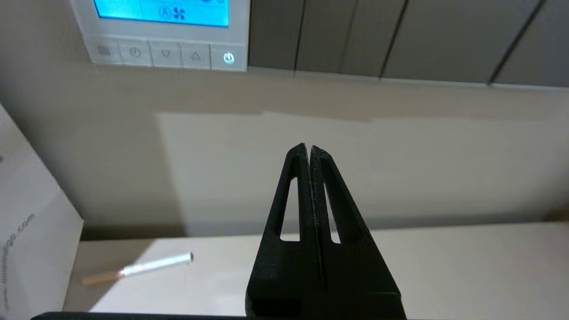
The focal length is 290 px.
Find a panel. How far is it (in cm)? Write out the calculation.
Pixel: (239, 26)
Endpoints: (82, 35), (248, 35)
Size in the image = 248 - 82 = 166 px
True size ≈ 8.6 cm
Depth = focal length · true size / size in the image = 290 · 8.6 / 166 = 15.0 cm
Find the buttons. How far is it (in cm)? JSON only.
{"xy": [164, 54], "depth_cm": 16.0}
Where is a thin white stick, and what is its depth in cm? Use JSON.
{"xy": [142, 268], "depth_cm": 24.9}
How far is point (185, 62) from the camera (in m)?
0.164
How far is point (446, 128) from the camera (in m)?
0.251
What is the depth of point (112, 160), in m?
0.232
